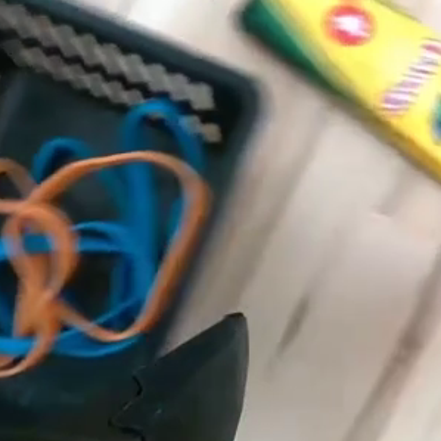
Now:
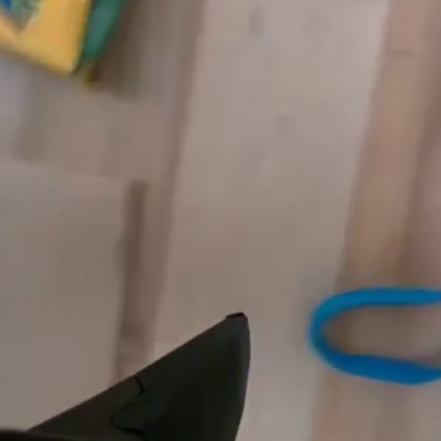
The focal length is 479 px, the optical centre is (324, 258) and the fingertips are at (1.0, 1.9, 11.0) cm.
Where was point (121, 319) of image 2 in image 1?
[405, 332]
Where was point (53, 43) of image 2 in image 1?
out of view
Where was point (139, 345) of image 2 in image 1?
[410, 354]
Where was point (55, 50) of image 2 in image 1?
out of view
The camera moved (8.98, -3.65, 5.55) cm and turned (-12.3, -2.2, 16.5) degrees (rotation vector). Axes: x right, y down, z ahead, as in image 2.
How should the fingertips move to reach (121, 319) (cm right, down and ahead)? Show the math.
Same point in image 1: (405, 332)
Lens distortion: small
Without the rotation = (405, 332) rotated by (12.3, 2.2, -16.5) degrees = (426, 201)
Shift in x = 426 - 121 = 305 px
Pixels from centre = 426 - 324 = 102 px
Depth = (focal length * move right - pixels from centre * move ahead) / shift = (479 * 8.98 - 102 * 5.55) / 305 = (4301.42 - 566.1) / 305 = 3735.32 / 305 = 12.2 cm
Right of the camera = (x - centre x) * depth / focal length = (121 - 324) * 12.2 / 479 = -5.2 cm
Down from the camera = (y - centre y) * depth / focal length = (319 - 258) * 12.2 / 479 = 1.6 cm
From the fingertips = (right, down, depth) - fingertips = (-5.2, 1.6, 12.2) - (1.0, 1.9, 11.0) = (-6.2, -0.3, 1.2) cm
Is that point where the fingertips would close? no
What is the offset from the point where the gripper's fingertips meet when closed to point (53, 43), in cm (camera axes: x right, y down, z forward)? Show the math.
Same point in image 1: out of view, so can't triangulate
Estimated depth: about 9.6 cm
Right of the camera = (x - centre x) * depth / focal length = (53 - 324) * 9.6 / 479 = -5.4 cm
Down from the camera = (y - centre y) * depth / focal length = (43 - 258) * 9.6 / 479 = -4.3 cm
From the fingertips = (right, down, depth) - fingertips = (-5.4, -4.3, 9.6) - (1.0, 1.9, 11.0) = (-6.4, -6.2, -1.4) cm
Is that point where the fingertips would close? no
